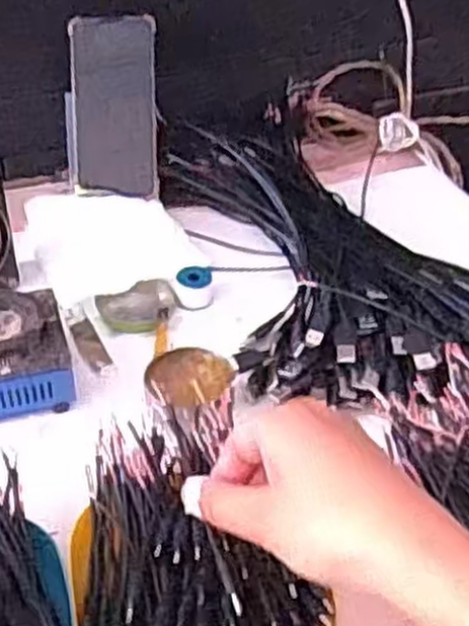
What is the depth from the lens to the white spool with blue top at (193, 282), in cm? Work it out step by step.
Edges: (194, 265), (194, 311)
Real size across the line of sight ≈ 3.8 cm
Size in pixels = 311 - 265 = 46 px
Focal length ≈ 810 px
Depth = focal length × real size / size in pixels = 810 × 3.8 / 46 = 66.9 cm
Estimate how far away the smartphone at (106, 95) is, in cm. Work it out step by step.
Edges: (110, 17), (113, 193)
Real size across the line of sight ≈ 16.5 cm
Size in pixels = √((113 - 110)² + (193 - 17)²) = 176 px
Depth = focal length × real size / size in pixels = 810 × 16.5 / 176 = 75.9 cm
